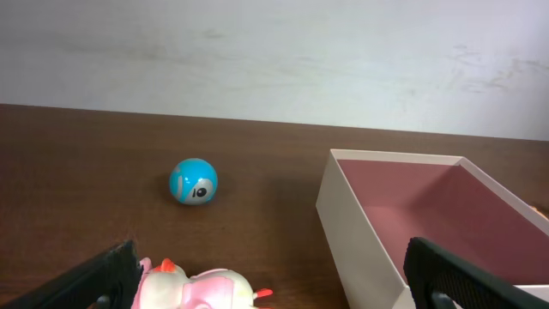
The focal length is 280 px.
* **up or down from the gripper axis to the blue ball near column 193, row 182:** down
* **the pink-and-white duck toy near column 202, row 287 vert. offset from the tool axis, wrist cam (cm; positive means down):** 11.1
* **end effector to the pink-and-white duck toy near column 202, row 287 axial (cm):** 7.4
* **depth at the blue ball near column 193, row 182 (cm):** 33.1
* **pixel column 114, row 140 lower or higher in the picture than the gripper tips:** higher
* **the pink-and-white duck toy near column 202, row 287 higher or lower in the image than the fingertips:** lower
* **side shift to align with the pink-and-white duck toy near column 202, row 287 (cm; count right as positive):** -5.5
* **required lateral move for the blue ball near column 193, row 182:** left
